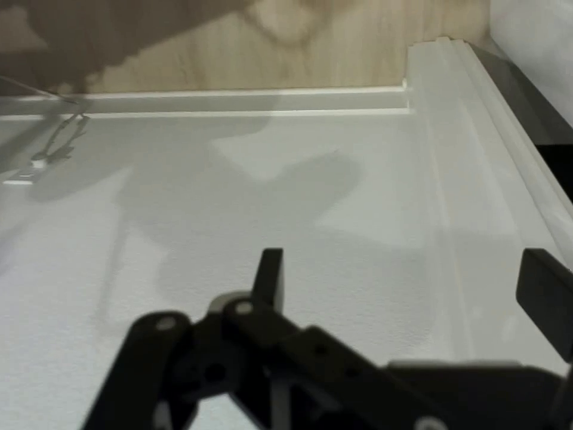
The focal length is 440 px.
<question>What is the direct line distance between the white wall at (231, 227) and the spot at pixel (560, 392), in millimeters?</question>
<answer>The estimated distance from the spot at pixel (560, 392) to the white wall at (231, 227) is 676 mm.</answer>
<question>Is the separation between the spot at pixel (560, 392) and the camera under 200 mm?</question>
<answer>Yes.</answer>
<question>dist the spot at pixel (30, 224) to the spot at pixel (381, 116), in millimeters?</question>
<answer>Taking depth into account, the spot at pixel (30, 224) and the spot at pixel (381, 116) are 797 mm apart.</answer>
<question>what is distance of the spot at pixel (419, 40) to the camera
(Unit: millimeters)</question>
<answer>Measured from the camera, the spot at pixel (419, 40) is 1150 mm away.</answer>
